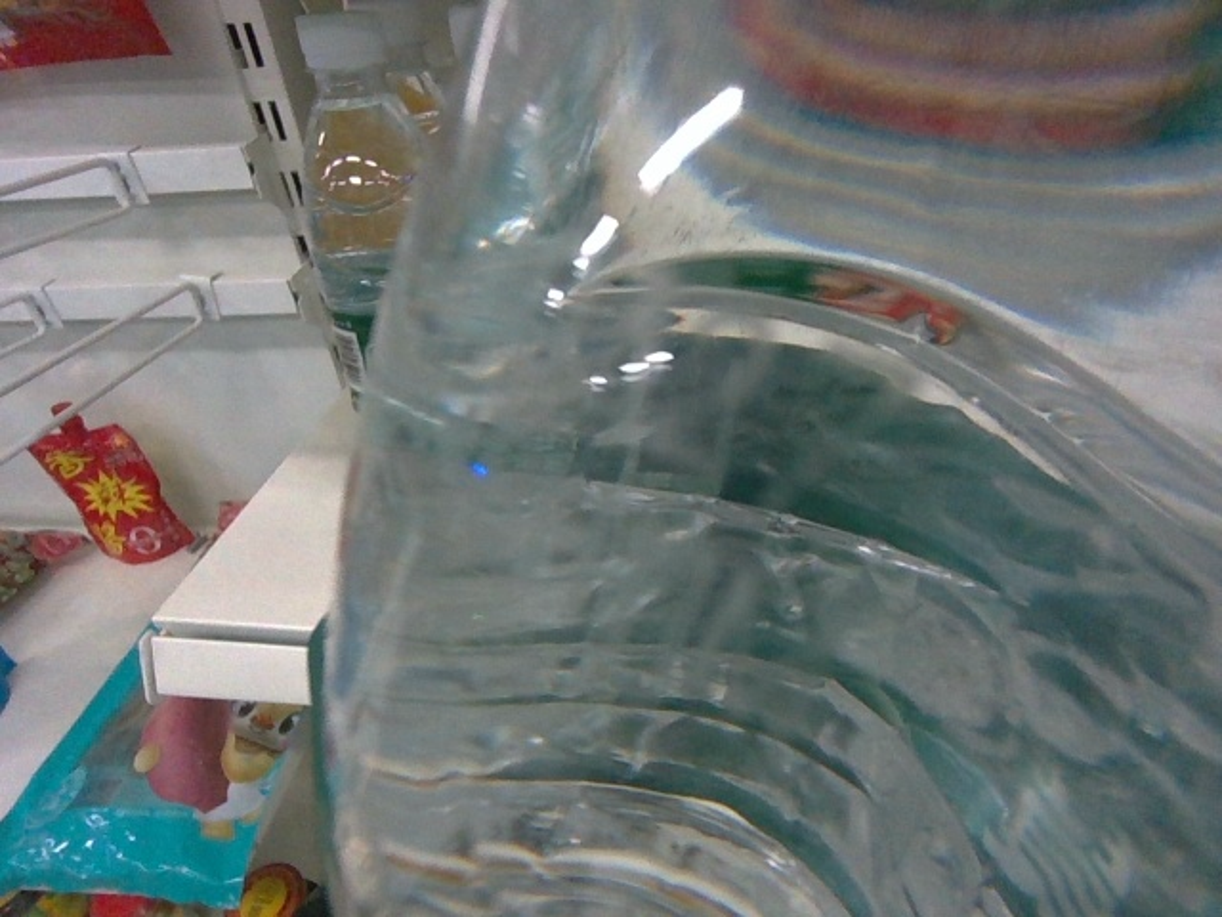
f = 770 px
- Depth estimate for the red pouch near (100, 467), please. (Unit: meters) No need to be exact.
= 0.70
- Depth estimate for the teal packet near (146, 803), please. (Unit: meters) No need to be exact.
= 0.49
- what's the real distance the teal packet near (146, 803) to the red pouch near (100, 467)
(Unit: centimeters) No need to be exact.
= 35
